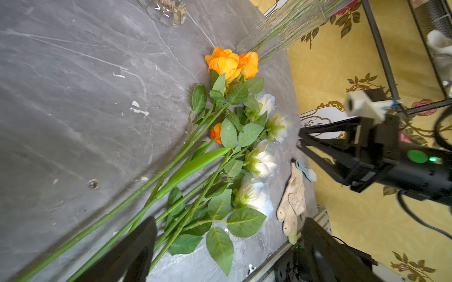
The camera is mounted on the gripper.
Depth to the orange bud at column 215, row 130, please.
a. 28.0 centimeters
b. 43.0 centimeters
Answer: a.
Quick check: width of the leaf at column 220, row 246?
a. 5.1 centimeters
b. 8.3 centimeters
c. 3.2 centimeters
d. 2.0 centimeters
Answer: c.
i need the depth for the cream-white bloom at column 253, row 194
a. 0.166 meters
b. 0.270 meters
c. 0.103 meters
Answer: b.
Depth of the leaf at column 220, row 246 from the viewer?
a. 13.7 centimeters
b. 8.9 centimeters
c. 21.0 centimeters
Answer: c.
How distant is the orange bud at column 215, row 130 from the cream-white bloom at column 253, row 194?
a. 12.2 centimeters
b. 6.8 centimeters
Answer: a.
